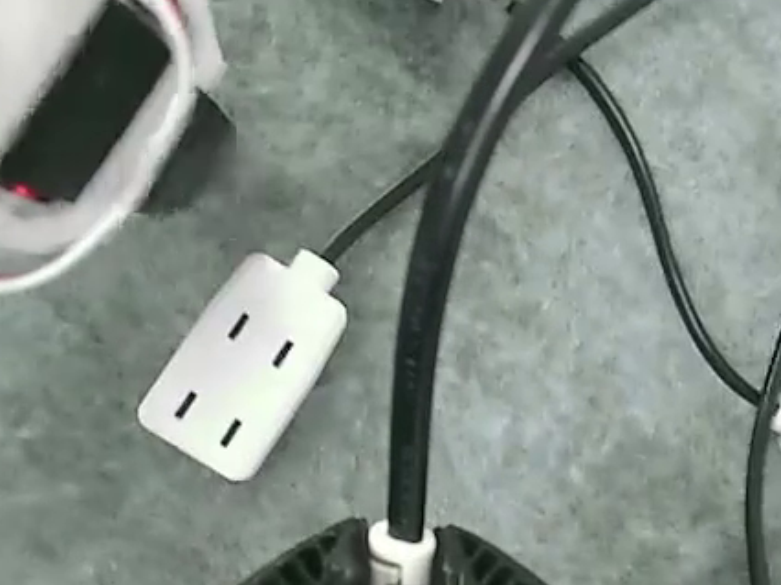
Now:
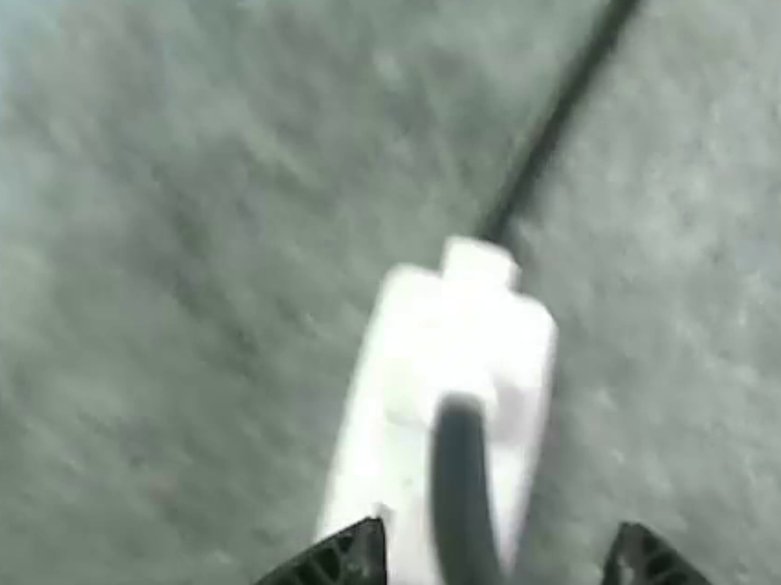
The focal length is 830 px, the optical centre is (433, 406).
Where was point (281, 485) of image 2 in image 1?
[119, 439]
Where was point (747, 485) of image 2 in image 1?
[452, 452]
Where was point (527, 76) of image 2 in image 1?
[311, 165]
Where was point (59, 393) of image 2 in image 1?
out of view
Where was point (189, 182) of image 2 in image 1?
hidden
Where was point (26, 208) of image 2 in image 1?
out of view
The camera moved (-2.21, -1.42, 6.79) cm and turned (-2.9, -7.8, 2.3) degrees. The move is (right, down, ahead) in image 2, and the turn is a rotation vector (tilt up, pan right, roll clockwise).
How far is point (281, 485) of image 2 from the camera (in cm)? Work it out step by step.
Match in image 1: (119, 439)
Lens distortion: small
Without the rotation = (119, 439) rotated by (2.9, 7.8, -2.3) degrees = (243, 406)
Shift in y = 406 - 485 = -79 px
Pixels from centre = 406 - 406 = 0 px
Depth = (focal length * move down - pixels from centre * move ahead) / shift = (830 * (-1.42) - 0 * 6.79) / (-79) = (-1178.6 - 0) / (-79) = -1178.6 / (-79) = 14.9 cm
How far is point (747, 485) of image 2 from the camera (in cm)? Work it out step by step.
Match in image 1: (452, 452)
Lens distortion: small
Without the rotation = (452, 452) rotated by (2.9, 7.8, -2.3) degrees = (567, 407)
Shift in x = 567 - 747 = -180 px
Pixels from centre = 567 - 433 = 134 px
Depth = (focal length * move right - pixels from centre * move ahead) / shift = (830 * (-2.21) - 134 * 6.79) / (-180) = (-1834.3 - 909.86) / (-180) = -2744.16 / (-180) = 15.2 cm
